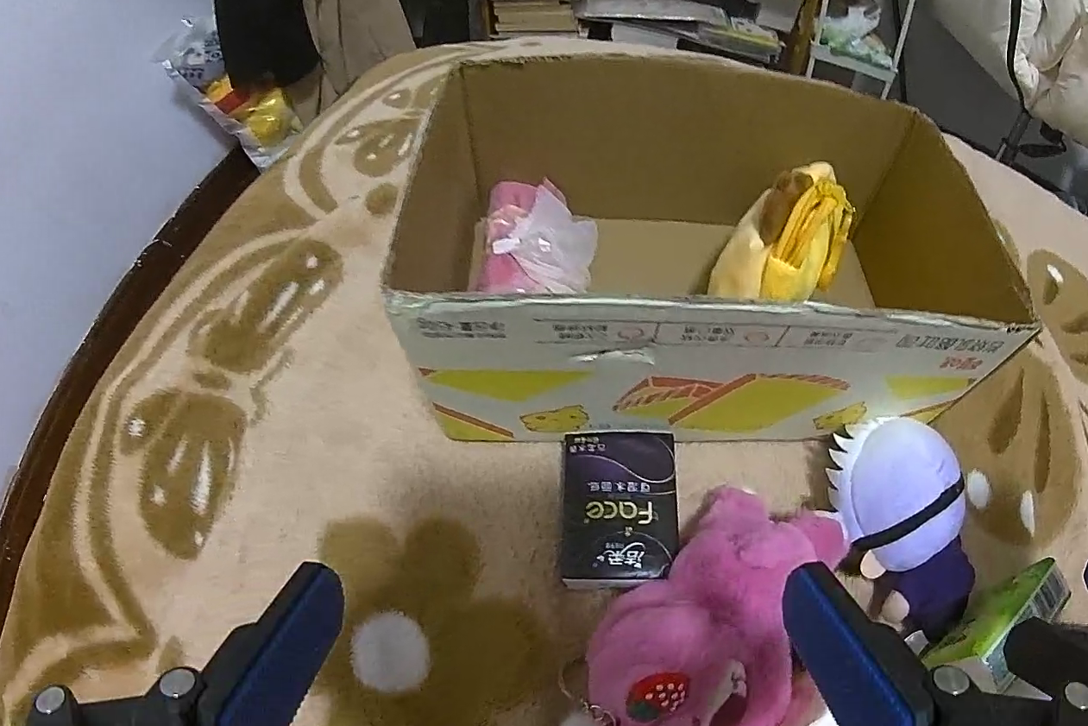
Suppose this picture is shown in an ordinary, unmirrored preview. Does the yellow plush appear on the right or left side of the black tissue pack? right
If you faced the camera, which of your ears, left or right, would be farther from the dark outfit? right
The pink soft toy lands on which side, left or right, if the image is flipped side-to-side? left
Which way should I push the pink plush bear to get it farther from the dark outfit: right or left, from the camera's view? left
